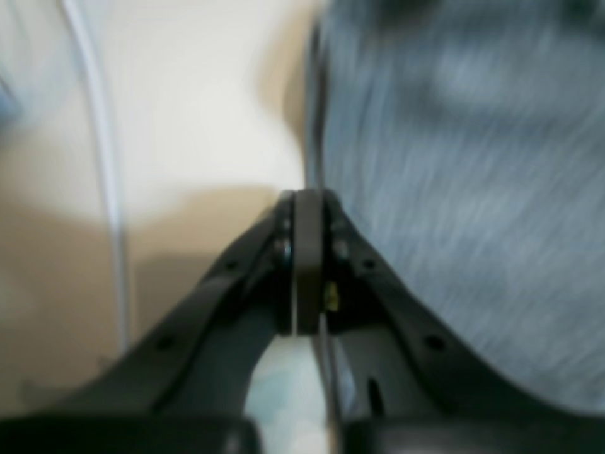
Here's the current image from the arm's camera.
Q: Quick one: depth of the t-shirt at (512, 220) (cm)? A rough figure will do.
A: Depth: 13 cm.
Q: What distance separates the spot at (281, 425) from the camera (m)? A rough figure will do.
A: It's 0.15 m away.
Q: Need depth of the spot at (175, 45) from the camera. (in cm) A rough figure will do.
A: Roughly 13 cm.
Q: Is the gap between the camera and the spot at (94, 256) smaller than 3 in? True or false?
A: False
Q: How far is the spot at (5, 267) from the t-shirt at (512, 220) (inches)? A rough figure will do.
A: Around 9 in.
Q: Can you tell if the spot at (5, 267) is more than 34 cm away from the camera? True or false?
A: False
